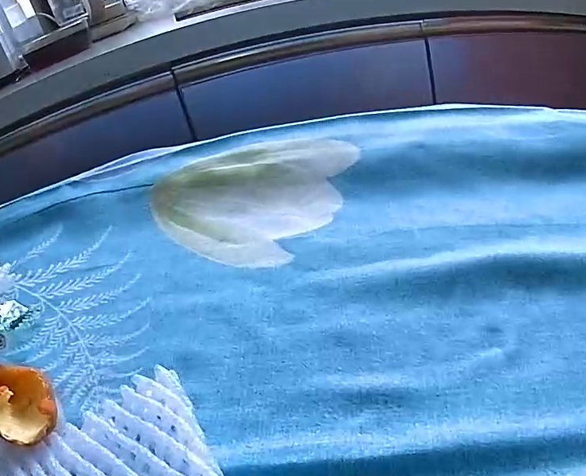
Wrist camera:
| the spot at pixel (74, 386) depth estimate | 19.1cm. |
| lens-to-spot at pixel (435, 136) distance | 30.8cm. |
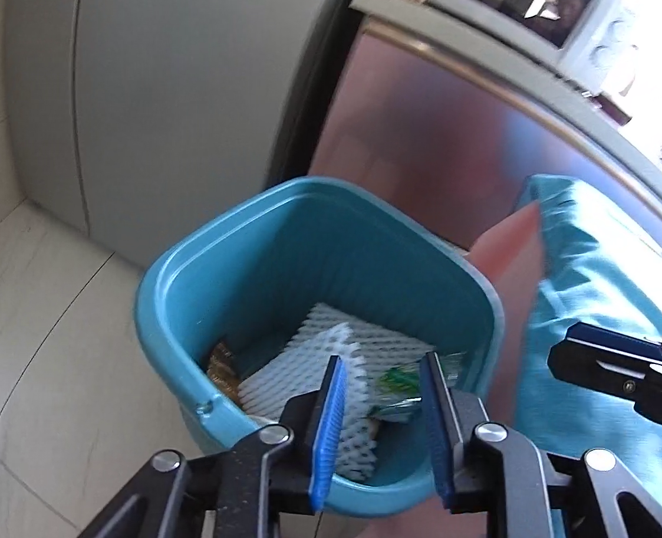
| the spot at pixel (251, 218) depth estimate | 24.4cm. |
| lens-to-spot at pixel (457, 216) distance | 63.4cm. |
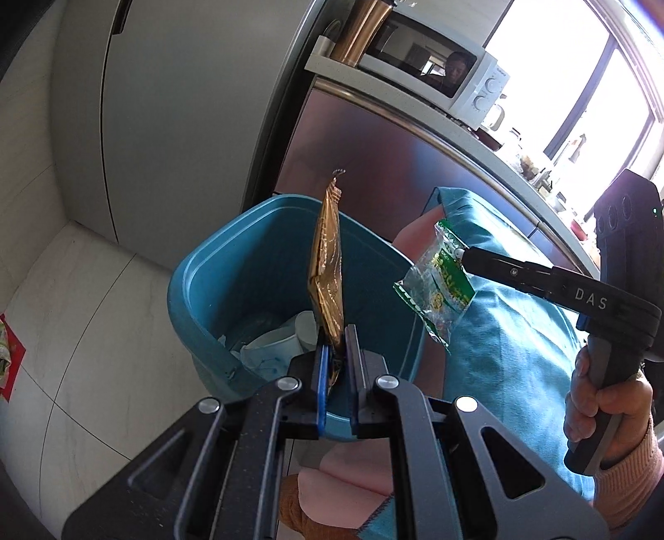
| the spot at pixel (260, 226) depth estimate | 24.0cm. |
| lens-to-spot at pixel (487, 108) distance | 55.6cm. |
